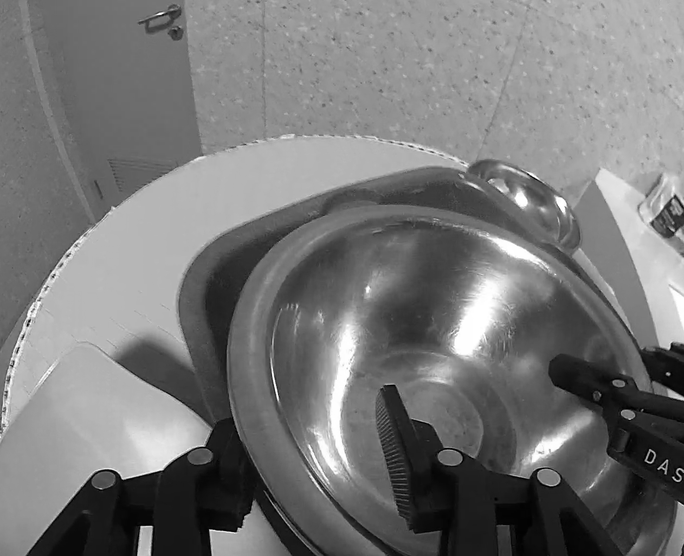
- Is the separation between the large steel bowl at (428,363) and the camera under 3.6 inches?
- Nope
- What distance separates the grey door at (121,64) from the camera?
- ~33.1 inches
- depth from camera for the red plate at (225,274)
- ~7.8 inches
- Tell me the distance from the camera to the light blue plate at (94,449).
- ~6.3 inches
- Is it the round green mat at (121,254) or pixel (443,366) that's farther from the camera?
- The round green mat at (121,254)
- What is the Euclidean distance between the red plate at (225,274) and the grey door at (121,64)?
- ~48.0 inches
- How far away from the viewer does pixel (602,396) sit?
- ~5.1 inches
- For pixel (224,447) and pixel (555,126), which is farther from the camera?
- Pixel (555,126)
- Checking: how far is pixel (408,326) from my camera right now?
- ~7.6 inches
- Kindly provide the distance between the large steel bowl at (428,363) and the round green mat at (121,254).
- ~10.8 inches
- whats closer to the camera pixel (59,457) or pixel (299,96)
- Pixel (59,457)
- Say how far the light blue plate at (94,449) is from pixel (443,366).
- ~9.3 inches
